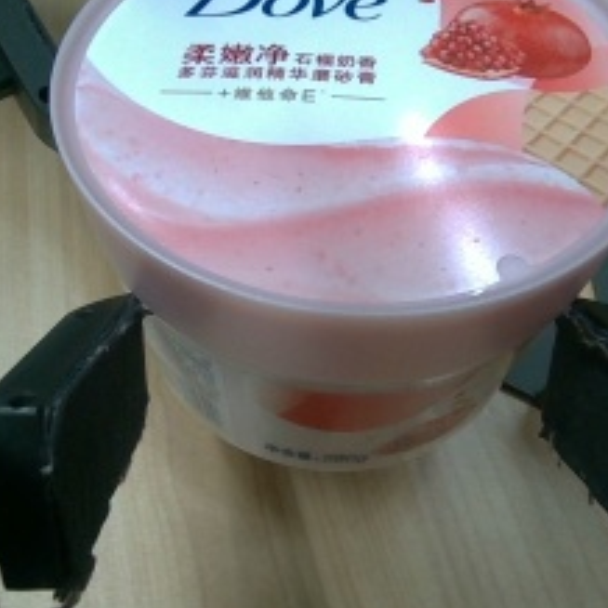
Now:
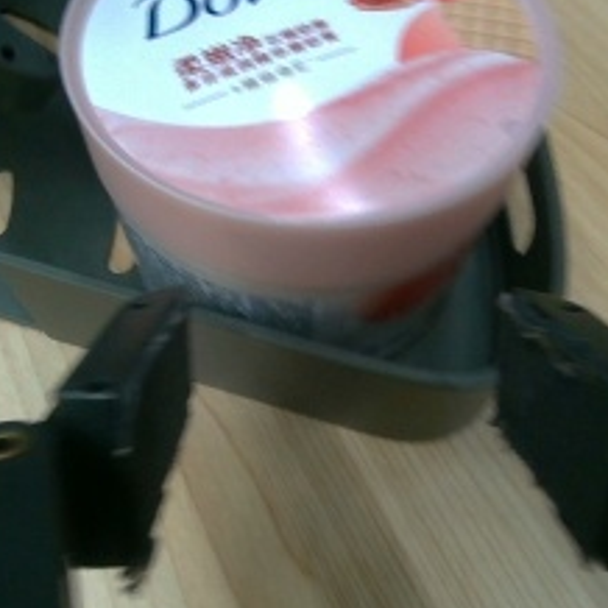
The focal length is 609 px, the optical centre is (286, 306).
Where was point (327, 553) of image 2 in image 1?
out of view
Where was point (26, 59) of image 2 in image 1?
moved
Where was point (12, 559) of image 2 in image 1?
on the gripper
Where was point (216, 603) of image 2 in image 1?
out of view
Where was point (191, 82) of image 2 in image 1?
moved
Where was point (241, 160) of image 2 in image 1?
moved
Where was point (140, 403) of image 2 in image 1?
on the gripper
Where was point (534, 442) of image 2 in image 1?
on the gripper
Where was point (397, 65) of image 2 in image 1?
moved
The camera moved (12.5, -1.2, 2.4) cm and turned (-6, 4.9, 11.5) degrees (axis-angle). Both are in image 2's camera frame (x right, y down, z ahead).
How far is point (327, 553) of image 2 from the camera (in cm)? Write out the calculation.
In image 1: out of view, so can't triangulate
Depth by eye ≈ 14.2 cm
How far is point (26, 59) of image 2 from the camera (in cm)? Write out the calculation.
In image 1: it moved, so can't triangulate
Depth by eye ≈ 13.2 cm
